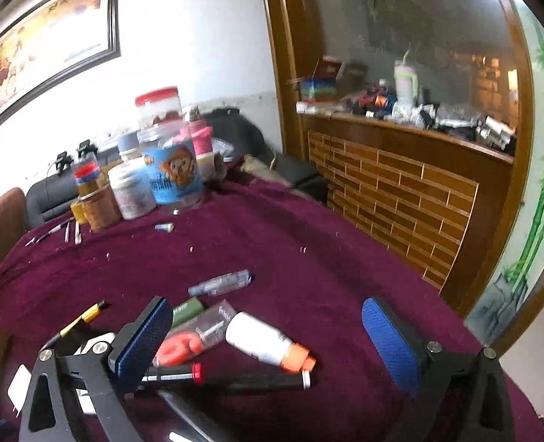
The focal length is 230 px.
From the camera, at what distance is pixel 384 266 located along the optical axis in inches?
8.53

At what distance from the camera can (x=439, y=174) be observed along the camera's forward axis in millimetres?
570

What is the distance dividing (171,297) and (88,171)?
33.0 cm

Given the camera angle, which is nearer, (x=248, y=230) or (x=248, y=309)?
(x=248, y=309)

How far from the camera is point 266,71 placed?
1.528m

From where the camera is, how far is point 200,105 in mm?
1456

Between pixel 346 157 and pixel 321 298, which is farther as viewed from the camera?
pixel 346 157

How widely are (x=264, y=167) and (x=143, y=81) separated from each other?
137.2cm

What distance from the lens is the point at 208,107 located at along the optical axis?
1.489m

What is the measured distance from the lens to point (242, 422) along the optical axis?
0.365 ft

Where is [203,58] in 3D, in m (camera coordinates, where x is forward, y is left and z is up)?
(1.307, 0.480, 1.184)

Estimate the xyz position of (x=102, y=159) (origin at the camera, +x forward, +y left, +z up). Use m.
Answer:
(1.151, 1.087, 0.411)

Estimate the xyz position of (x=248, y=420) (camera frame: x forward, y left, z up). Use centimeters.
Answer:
(11.3, 1.5, -13.6)

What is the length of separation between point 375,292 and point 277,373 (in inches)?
4.54

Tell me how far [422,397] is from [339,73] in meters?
1.297

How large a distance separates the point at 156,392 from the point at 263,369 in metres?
0.092

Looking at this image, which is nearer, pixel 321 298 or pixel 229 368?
pixel 229 368

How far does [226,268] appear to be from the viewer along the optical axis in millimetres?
257

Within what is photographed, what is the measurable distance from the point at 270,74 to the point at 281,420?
1.932 metres

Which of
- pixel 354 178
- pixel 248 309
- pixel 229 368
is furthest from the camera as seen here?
pixel 354 178

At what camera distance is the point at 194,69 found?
4.338ft

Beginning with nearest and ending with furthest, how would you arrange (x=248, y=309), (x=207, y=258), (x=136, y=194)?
(x=248, y=309)
(x=207, y=258)
(x=136, y=194)

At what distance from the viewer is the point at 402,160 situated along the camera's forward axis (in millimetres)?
681
